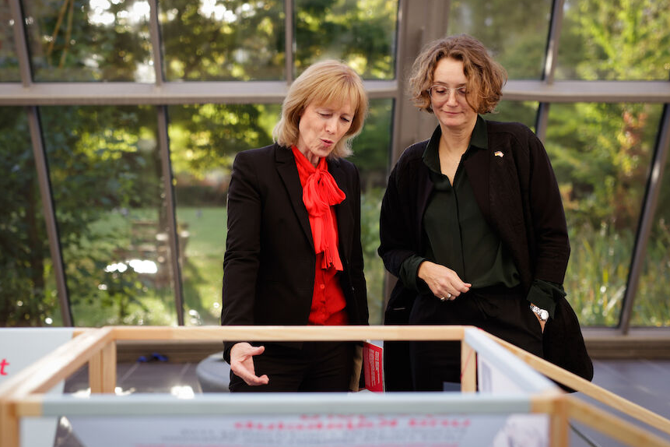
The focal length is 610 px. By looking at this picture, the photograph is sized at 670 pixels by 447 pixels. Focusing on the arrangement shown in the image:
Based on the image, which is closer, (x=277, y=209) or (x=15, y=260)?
(x=277, y=209)

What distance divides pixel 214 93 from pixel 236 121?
26cm

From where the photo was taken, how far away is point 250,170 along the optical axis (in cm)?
162

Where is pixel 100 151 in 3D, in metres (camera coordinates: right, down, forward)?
(-1.59, -0.49, 4.09)

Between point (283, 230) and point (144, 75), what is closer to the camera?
point (283, 230)

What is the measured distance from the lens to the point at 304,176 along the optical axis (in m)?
1.66

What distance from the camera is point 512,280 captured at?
167 cm

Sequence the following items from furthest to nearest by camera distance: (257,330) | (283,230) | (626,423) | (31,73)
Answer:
(31,73) → (283,230) → (257,330) → (626,423)

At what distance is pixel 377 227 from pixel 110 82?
2.07 meters

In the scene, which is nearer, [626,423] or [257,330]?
[626,423]

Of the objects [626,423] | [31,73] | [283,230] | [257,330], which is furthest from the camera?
[31,73]

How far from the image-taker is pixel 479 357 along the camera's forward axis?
1.23 m

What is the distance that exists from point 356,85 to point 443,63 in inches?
10.3

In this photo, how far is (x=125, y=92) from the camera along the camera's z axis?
3.86m

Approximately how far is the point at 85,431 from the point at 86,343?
0.27 meters

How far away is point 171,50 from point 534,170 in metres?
2.88

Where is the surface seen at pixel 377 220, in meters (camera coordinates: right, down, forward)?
(0.30, -0.02, 4.43)

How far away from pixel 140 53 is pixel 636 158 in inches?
136

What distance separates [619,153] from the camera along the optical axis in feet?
14.2

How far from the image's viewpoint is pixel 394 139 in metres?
4.03

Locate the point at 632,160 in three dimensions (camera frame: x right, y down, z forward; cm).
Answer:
(209, -45, 433)

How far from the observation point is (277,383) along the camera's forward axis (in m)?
1.54

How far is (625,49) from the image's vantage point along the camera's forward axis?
410 cm
